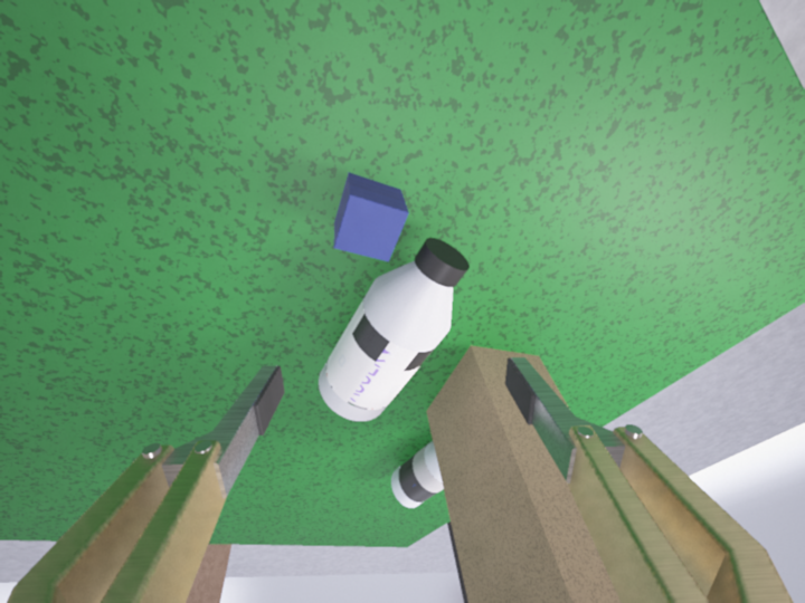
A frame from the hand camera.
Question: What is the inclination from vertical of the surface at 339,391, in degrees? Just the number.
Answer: 46

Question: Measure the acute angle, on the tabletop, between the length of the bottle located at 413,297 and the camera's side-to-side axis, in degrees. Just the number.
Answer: 61

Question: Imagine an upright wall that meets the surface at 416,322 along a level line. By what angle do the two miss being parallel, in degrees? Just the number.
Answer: 58

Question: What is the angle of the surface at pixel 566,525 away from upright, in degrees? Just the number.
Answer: 0

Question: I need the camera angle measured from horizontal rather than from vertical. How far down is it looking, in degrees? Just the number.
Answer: 49

